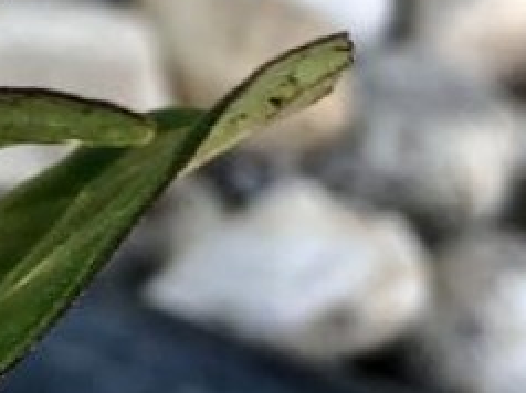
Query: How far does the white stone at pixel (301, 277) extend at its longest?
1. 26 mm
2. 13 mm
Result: 1.
